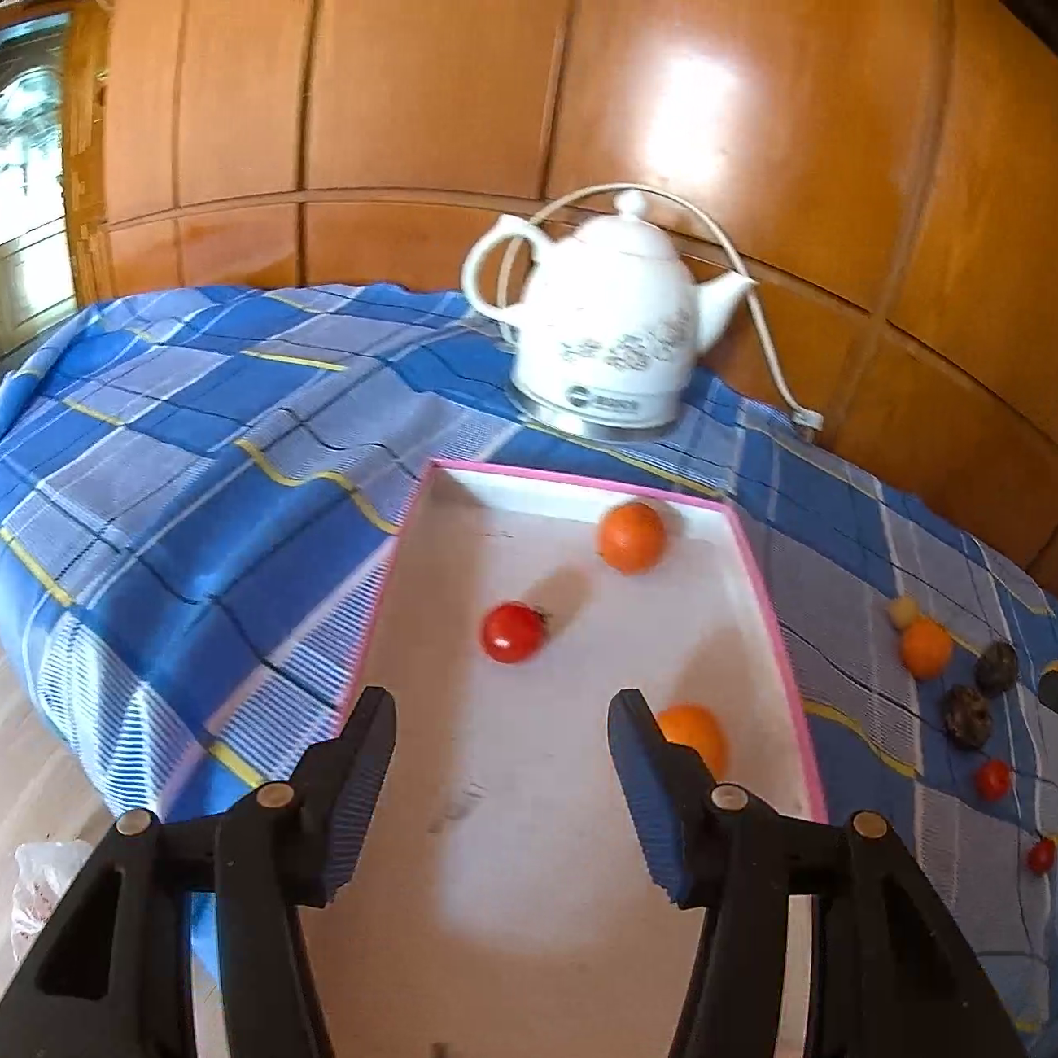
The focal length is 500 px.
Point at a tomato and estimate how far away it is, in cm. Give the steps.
Location: (513, 631)
Endpoints: (478, 633), (548, 633)
Size in the image = 548 - 478 = 70 px
True size ≈ 3.1 cm
Distance = focal length × true size / size in the image = 500 × 3.1 / 70 = 22.1 cm
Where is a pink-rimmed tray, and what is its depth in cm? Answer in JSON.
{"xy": [585, 679], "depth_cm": 22.2}
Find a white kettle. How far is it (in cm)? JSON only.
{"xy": [605, 338], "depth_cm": 32.5}
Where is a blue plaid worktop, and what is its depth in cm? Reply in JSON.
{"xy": [194, 489], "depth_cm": 26.5}
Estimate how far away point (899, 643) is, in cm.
26.5
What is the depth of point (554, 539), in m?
0.29
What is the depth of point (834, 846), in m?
0.06
